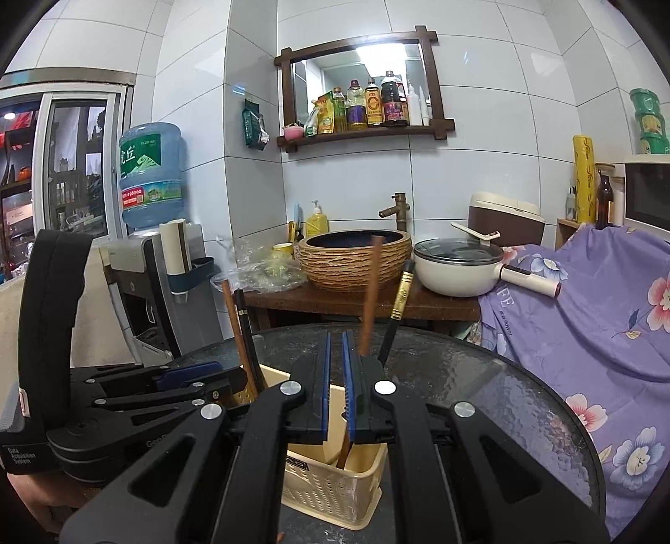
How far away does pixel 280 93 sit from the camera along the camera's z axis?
1.027m

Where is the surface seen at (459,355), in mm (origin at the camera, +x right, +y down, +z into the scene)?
(241, 164, 436)

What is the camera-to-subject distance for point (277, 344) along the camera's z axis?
0.535m

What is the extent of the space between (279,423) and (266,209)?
1.074 m

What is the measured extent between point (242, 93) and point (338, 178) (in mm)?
566

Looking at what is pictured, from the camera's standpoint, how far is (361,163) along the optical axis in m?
1.040

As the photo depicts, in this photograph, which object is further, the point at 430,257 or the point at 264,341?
the point at 430,257

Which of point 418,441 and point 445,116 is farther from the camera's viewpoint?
point 445,116

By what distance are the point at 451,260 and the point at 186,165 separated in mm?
991

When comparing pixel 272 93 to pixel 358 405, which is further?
pixel 272 93

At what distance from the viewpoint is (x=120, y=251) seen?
2.245 ft

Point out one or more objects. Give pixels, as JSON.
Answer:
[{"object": "wood-framed mirror shelf", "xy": [360, 84]}]

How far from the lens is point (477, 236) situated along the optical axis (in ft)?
2.179

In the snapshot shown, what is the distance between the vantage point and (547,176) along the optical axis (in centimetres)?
77.9

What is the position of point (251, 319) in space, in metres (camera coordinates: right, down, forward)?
(-0.324, 0.192, 0.957)

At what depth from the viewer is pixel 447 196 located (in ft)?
3.172

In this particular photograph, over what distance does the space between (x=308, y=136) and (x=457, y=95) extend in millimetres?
673

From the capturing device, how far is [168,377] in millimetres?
140
